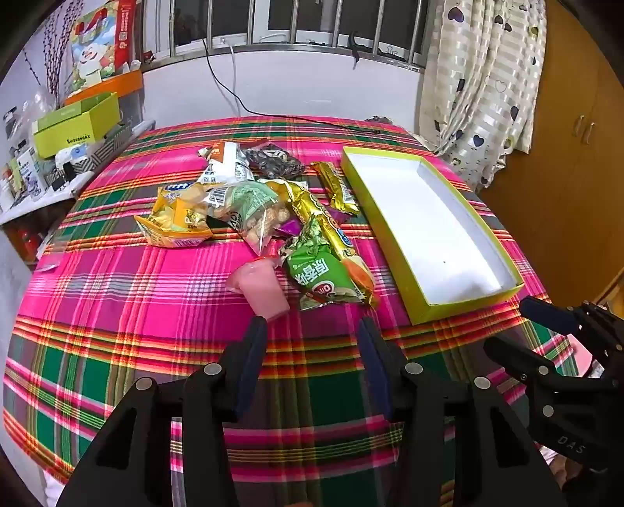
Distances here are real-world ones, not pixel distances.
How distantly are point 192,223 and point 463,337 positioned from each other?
267 mm

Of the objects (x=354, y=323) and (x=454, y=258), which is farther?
(x=454, y=258)

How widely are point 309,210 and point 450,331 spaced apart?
0.167m

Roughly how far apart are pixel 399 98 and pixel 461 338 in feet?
2.838

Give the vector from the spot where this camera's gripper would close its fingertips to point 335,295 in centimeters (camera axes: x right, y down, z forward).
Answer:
(1.8, -1.2, 3.6)

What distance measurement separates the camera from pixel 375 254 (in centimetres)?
24.1

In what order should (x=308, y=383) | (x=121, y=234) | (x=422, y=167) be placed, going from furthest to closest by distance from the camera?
(x=422, y=167), (x=121, y=234), (x=308, y=383)

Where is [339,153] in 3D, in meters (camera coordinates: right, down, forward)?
(0.052, -0.197, 0.403)

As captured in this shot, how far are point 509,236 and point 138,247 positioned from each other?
0.532 meters

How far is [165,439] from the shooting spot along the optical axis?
0.169ft

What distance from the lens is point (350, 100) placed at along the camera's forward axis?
698mm

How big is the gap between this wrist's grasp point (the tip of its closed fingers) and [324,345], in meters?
0.054

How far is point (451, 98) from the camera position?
592 millimetres

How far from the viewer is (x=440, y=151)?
0.750m

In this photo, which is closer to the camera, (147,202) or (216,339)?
(216,339)

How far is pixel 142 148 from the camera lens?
0.408m

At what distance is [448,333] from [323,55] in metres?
0.844

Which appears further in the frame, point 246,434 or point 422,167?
point 422,167

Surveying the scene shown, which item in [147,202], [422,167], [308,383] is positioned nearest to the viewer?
[308,383]

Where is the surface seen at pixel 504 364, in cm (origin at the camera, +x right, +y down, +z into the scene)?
(12.2, 6.4, 10.3)

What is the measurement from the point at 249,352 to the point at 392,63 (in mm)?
941

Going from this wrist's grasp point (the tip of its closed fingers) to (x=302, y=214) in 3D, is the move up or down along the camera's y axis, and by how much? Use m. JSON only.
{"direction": "up", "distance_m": 0.074}

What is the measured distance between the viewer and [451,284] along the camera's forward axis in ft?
0.718

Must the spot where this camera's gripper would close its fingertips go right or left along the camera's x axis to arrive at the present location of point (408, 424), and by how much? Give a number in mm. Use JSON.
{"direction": "right", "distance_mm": 29}

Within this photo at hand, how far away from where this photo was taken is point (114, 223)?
24.1 centimetres

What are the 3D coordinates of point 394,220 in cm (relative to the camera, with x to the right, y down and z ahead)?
(10.2, -5.1, 27.6)

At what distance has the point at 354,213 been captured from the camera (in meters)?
0.266
